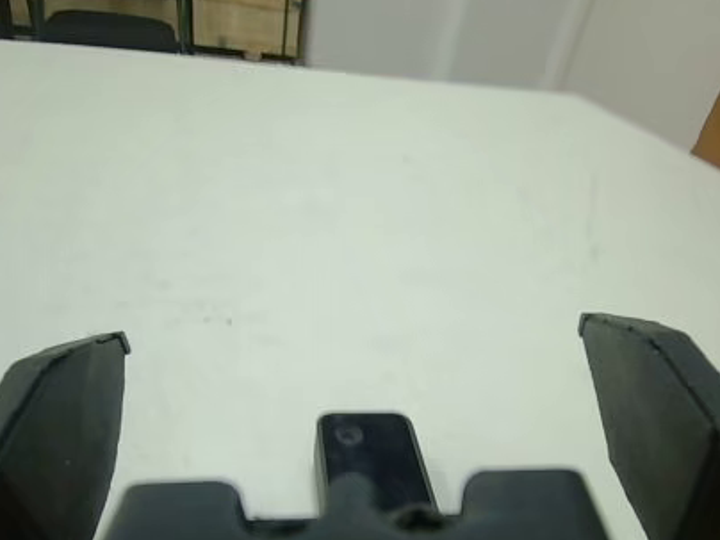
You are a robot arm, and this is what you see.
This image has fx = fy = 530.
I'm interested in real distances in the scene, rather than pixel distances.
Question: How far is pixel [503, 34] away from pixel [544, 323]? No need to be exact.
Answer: 2347 mm

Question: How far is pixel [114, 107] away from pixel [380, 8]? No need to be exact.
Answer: 2295 mm

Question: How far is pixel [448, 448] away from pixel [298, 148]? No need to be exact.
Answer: 263 mm

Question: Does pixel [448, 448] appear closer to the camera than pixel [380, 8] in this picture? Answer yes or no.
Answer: yes

